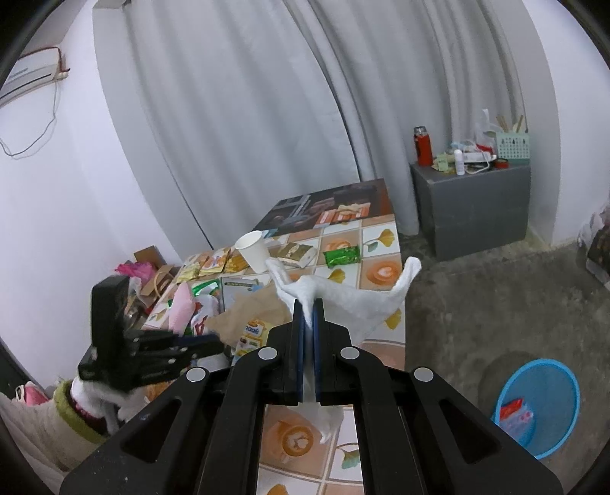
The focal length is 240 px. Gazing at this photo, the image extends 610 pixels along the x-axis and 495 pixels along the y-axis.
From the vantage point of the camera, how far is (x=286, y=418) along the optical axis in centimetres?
24.4

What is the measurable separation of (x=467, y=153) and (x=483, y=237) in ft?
1.290

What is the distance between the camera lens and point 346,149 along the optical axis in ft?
3.267

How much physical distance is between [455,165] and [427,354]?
30.84 inches

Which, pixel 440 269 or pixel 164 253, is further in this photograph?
pixel 164 253

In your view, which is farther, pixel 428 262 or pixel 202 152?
pixel 202 152

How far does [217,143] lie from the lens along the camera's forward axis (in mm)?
1155

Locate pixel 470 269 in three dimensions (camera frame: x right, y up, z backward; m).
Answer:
(0.718, -0.086, -0.888)

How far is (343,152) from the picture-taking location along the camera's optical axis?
1012mm

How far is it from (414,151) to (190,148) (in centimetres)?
125.1

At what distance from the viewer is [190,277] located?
66.1 cm

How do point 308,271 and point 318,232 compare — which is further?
point 318,232

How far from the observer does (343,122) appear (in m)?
0.924

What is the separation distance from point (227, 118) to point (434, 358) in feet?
4.730

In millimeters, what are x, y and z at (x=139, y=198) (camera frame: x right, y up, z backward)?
(-986, 302, -1066)

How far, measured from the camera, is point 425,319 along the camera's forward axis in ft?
2.614

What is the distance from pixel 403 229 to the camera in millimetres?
1259

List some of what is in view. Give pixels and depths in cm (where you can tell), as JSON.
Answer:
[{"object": "tiled-pattern tabletop", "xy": [381, 272], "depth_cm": 41.8}, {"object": "crumpled white tissue", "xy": [343, 295]}, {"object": "round blue plastic bin", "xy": [538, 407]}]
